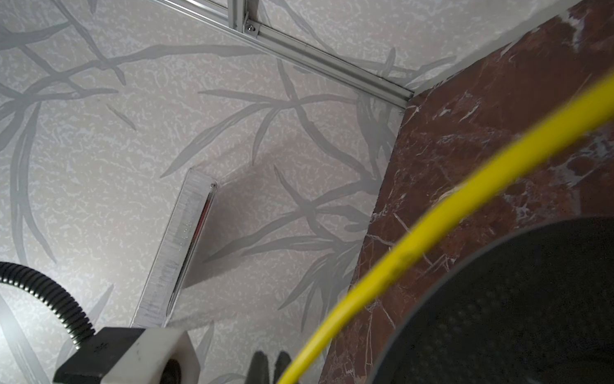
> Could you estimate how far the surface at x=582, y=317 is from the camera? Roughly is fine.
Approximately 0.13 m.
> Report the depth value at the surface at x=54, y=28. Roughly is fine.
0.51 m.
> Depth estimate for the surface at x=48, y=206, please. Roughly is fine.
About 0.50 m from the camera.
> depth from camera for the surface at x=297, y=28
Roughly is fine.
Its depth is about 0.57 m.
